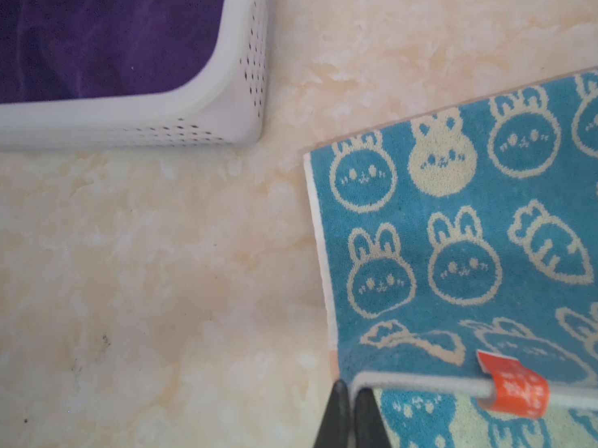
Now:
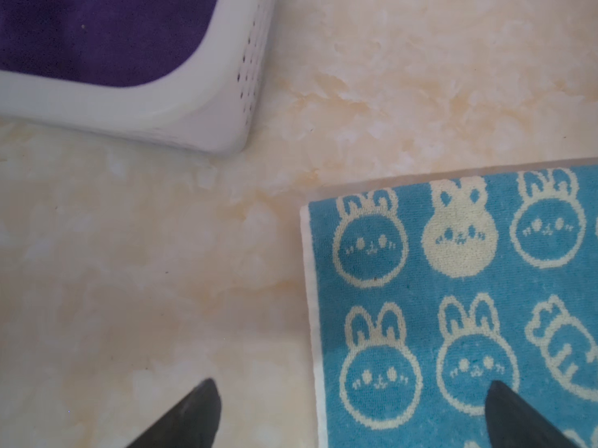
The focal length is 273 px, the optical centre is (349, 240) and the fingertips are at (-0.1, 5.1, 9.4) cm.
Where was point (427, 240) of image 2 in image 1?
[413, 167]
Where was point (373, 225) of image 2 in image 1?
[362, 158]
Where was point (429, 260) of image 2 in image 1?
[416, 184]
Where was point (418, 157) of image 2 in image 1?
[405, 114]
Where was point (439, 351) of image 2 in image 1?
[429, 258]
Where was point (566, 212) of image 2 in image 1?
[540, 123]
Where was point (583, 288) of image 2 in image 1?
[561, 189]
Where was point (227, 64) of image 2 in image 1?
[235, 58]
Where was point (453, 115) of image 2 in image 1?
[433, 72]
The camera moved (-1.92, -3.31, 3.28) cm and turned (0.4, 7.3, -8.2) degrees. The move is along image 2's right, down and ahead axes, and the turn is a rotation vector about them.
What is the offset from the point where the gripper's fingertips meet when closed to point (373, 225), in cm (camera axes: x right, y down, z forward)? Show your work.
Match in image 1: (362, 158)
Lens distortion: small, but non-square pixels can throw off triangulation
Depth: about 17.1 cm
Right of the camera = (x - centre x) * depth / focal length = (373 - 349) * 17.1 / 273 = 1.5 cm
Down from the camera = (y - centre y) * depth / focal length = (225 - 240) * 17.1 / 273 = -0.9 cm
Offset = (right, down, depth) - fingertips = (1.5, -0.9, 17.1) - (-0.1, 5.1, 9.4) = (1.6, -6.0, 7.7) cm
Between the fingers? no
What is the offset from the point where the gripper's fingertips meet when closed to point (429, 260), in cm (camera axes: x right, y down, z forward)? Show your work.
Match in image 1: (416, 184)
Lens distortion: small, but non-square pixels can throw off triangulation
Depth: about 17.2 cm
Right of the camera = (x - centre x) * depth / focal length = (429 - 349) * 17.2 / 273 = 5.0 cm
Down from the camera = (y - centre y) * depth / focal length = (260 - 240) * 17.2 / 273 = 1.3 cm
Offset = (right, down, depth) - fingertips = (5.0, 1.3, 17.2) - (-0.1, 5.1, 9.4) = (5.1, -3.8, 7.8) cm
Between the fingers? no
